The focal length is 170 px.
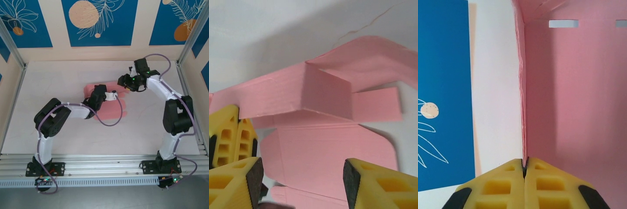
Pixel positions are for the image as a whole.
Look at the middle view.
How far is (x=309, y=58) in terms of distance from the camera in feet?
0.79

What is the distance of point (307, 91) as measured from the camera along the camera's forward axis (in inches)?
4.91

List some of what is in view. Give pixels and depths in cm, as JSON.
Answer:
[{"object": "paper box", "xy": [323, 148], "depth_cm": 24.3}, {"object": "worktop", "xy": [249, 43], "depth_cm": 30.7}]

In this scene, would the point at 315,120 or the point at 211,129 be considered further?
the point at 315,120

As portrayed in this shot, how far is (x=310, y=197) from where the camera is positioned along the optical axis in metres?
0.26

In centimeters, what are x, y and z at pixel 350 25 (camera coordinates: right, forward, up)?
(4.4, 20.5, 9.3)

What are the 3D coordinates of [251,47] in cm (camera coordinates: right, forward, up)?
(-11.3, 30.5, 10.4)

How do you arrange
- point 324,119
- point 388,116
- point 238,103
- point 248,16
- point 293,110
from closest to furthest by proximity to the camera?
point 293,110 < point 238,103 < point 388,116 < point 324,119 < point 248,16

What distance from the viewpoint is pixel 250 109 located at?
15.3 cm

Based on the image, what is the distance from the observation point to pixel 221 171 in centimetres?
7.0

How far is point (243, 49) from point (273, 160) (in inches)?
8.52

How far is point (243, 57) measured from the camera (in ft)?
1.05

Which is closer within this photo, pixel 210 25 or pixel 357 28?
pixel 357 28

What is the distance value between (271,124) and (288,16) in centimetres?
17.7

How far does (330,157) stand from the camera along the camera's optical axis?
9.36 inches

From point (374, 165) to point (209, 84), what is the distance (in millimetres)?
438

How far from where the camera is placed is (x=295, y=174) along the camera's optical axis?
10.89 inches

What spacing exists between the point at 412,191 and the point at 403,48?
0.15 metres
